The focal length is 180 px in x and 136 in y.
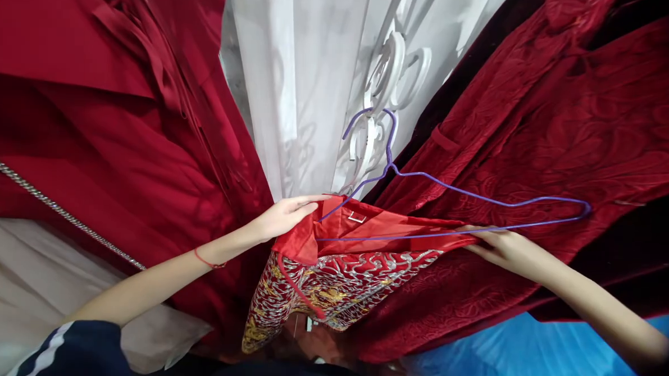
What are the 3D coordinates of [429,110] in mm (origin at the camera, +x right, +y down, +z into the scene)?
(208, -231, 456)

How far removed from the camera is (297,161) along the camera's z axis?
25.27 inches

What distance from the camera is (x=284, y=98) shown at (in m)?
0.44

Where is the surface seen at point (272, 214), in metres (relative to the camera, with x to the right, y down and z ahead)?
(-0.083, 0.047, 0.220)

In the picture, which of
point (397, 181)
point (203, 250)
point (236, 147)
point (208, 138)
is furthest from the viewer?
point (397, 181)

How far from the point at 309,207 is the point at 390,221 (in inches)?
6.80

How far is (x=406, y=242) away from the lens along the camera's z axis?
1.292 ft

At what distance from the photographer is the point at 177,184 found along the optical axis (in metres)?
0.27

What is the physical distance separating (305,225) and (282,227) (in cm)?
3.8

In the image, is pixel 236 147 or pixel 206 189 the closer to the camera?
pixel 206 189

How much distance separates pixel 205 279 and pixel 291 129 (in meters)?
0.69

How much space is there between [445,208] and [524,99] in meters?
0.23

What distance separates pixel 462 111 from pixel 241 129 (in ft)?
1.48

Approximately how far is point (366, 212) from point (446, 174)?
0.15 metres

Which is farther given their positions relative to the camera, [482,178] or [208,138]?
[482,178]

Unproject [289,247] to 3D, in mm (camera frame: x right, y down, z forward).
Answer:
(-61, 106, 227)

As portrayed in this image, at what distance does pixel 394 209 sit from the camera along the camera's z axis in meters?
0.46

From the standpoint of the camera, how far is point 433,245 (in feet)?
1.06

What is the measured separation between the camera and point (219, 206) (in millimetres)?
364

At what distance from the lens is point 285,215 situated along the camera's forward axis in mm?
226

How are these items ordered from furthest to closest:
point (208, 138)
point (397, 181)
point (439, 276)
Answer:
point (397, 181) > point (439, 276) > point (208, 138)

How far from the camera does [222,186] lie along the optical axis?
13.68 inches

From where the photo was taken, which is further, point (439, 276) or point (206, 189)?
point (439, 276)
